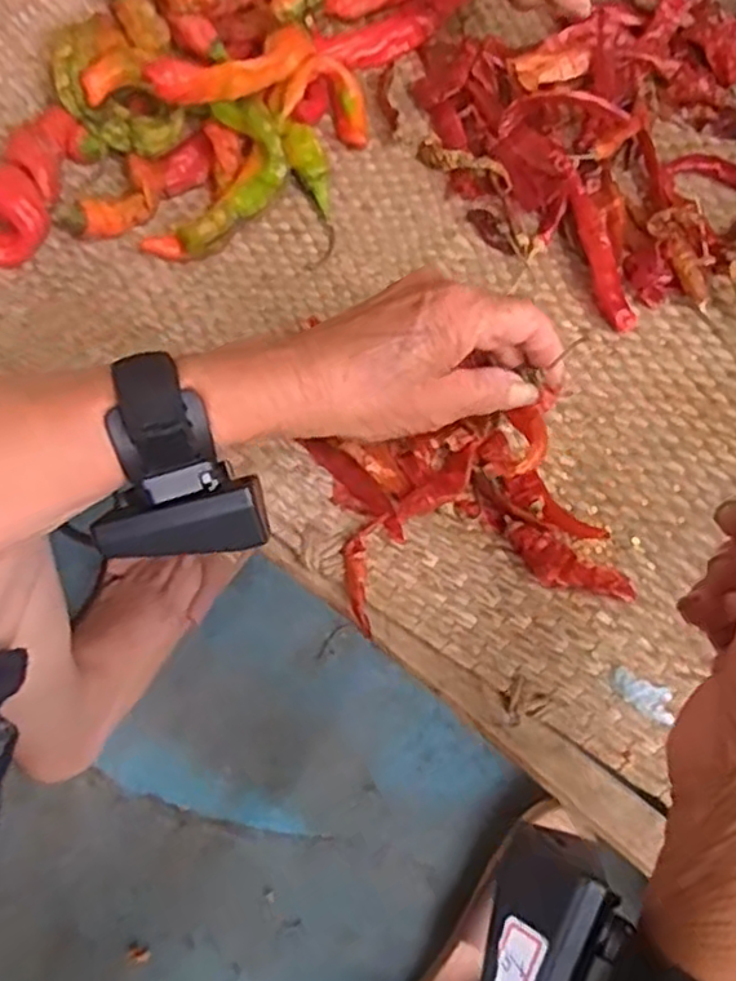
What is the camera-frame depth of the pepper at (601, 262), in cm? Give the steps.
Edge pixels: (572, 172), (623, 332)
Real span across the line of sight ≈ 9.8 cm
Apparent span = √((623 - 572)² + (332 - 172)²) = 168 px
Focal length ≈ 840 px
Distance from the camera = focal length × real span / apparent span = 840 × 9.8 / 168 = 49.0 cm
